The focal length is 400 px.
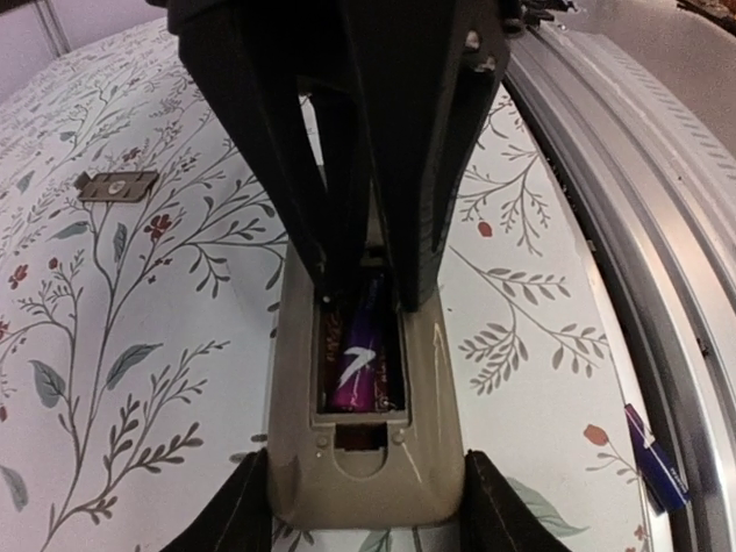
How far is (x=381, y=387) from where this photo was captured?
0.097m

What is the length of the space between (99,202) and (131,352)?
0.113m

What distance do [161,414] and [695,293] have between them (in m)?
0.205

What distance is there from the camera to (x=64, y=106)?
311mm

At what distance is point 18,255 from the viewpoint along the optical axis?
17.0 centimetres

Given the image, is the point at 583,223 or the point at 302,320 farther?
the point at 583,223

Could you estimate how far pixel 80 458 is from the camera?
4.03 inches

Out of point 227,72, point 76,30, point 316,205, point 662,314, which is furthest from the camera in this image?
point 76,30

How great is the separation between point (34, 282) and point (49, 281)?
1.3 centimetres

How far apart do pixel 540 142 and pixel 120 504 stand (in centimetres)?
26.1

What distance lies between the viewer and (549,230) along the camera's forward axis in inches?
5.87

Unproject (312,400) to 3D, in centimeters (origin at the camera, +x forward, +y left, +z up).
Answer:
(9.2, 1.3, -3.0)

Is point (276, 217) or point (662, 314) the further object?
point (276, 217)

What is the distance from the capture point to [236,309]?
0.137 m

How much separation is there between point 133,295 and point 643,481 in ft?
0.671

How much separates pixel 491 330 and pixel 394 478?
6.3 cm

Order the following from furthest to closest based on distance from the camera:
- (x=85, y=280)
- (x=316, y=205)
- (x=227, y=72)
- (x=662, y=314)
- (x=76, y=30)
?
(x=76, y=30) > (x=85, y=280) > (x=662, y=314) > (x=316, y=205) > (x=227, y=72)

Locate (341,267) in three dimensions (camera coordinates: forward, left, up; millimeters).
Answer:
(107, 7, 2)

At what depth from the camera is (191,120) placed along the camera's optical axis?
0.232 m

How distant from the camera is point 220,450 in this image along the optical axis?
10.6 centimetres

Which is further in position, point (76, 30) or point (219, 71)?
point (76, 30)

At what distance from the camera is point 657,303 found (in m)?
0.126

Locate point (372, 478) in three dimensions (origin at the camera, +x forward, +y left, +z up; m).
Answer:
(0.079, -0.001, -0.044)
